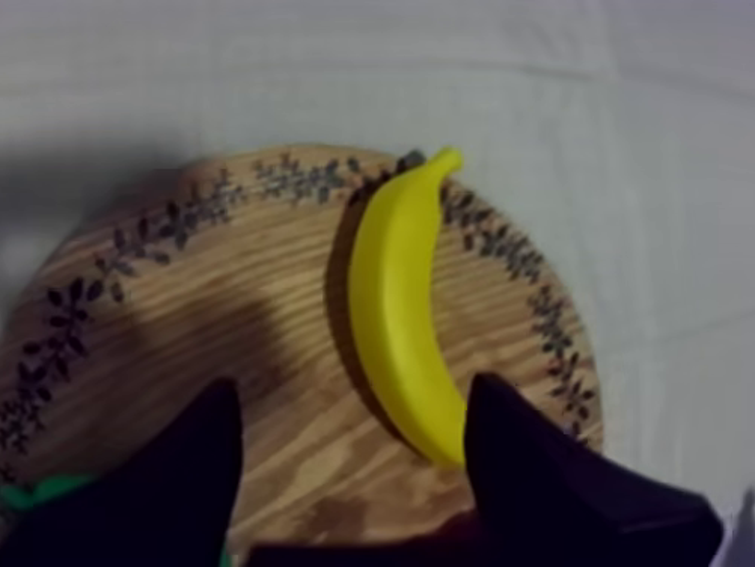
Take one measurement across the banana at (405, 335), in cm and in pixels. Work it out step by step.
Real size ≈ 12.7 cm
Edges: (403, 171), (408, 446)
Size in the image = √((408 − 403)² + (446 − 171)²) = 275 px
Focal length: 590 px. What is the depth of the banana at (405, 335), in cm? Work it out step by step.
Distance from the camera = focal length × real size ÷ size in the image = 590 × 12.7 ÷ 275 = 27.2 cm
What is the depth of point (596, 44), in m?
0.358
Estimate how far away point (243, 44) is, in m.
0.270
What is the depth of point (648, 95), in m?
0.371
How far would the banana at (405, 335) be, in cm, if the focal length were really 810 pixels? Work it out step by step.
Distance from the camera = focal length × real size ÷ size in the image = 810 × 12.7 ÷ 275 = 37.4 cm
